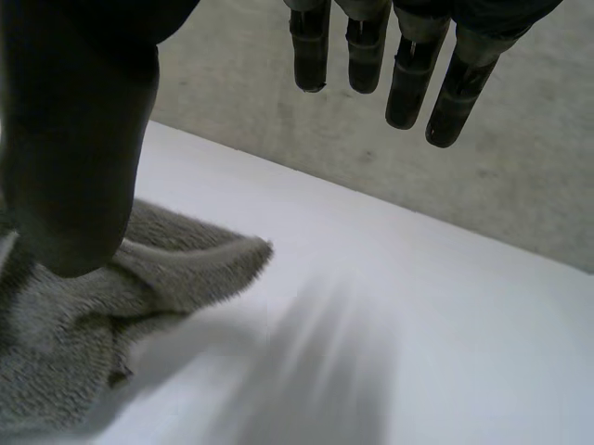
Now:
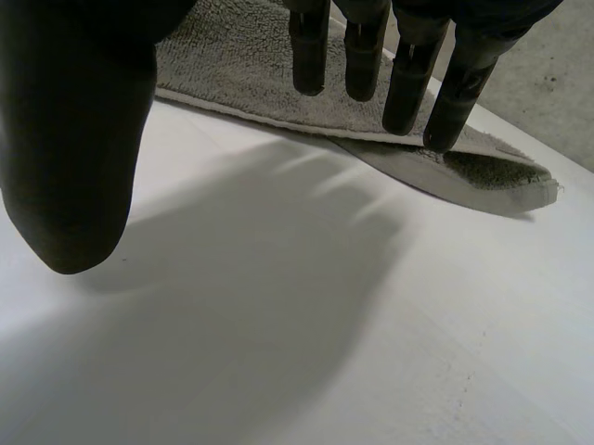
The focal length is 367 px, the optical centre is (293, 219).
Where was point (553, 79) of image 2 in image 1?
[369, 153]
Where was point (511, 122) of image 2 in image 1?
[353, 189]
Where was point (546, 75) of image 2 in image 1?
[363, 151]
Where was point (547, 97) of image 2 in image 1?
[370, 166]
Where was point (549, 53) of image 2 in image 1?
[360, 136]
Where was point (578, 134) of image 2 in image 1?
[400, 188]
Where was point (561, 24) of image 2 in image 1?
[359, 116]
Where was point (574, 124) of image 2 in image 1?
[394, 181]
